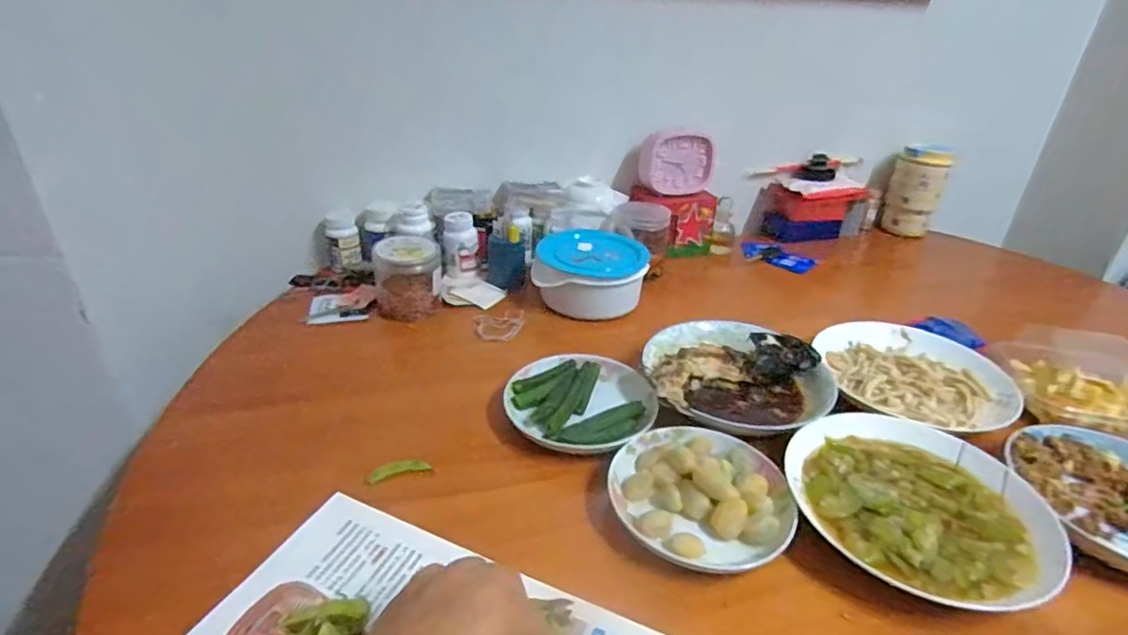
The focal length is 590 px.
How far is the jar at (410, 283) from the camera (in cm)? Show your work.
Opposite edges: (406, 235), (406, 321)
Physical span ≈ 11.4 cm
Span in pixels = 321 - 235 = 86 px
Depth = focal length × physical span / span in pixels = 590 × 11.4 / 86 = 78.2 cm
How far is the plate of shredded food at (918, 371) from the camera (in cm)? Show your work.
Opposite edges: (812, 345), (1024, 404)
Physical span ≈ 25.3 cm
Span in pixels = √((1024 - 812)² + (404 - 345)²) = 220 px
Depth = focal length × physical span / span in pixels = 590 × 25.3 / 220 = 67.8 cm
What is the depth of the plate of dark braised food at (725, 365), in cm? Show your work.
Opposite edges: (643, 346), (832, 409)
Physical span ≈ 21.9 cm
Span in pixels = √((832 - 643)² + (409 - 346)²) = 199 px
Depth = focal length × physical span / span in pixels = 590 × 21.9 / 199 = 64.9 cm
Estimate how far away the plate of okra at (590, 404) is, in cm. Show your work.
Opposite edges: (502, 404), (658, 405)
Physical span ≈ 16.2 cm
Span in pixels = √((658 - 502)² + (405 - 404)²) = 156 px
Depth = focal length × physical span / span in pixels = 590 × 16.2 / 156 = 61.3 cm
